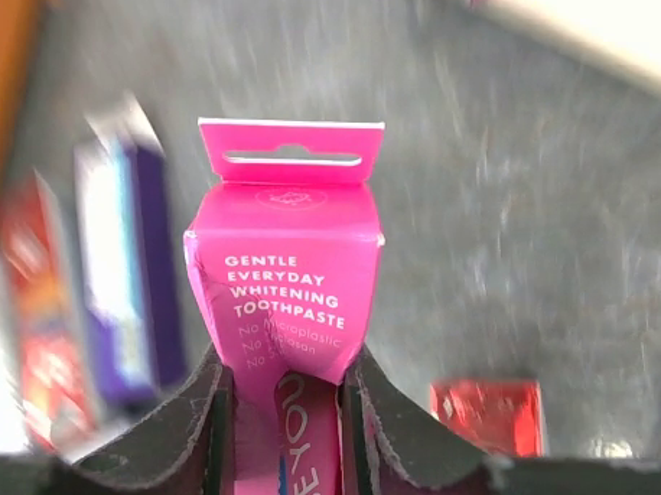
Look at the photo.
Width-wise, the purple carton at 127,261 comes in at 6.5 cm.
Depth-wise, of the purple carton at 127,261 and the pink carton at 282,240, the nearer is the pink carton.
